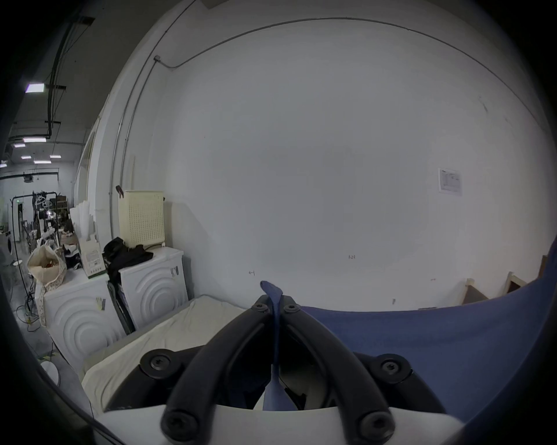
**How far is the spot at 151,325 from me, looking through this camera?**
0.758 metres.

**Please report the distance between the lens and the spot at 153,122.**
1.370 metres.

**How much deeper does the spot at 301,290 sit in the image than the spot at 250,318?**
0.973 metres.

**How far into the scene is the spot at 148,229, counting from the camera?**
1.063 metres.

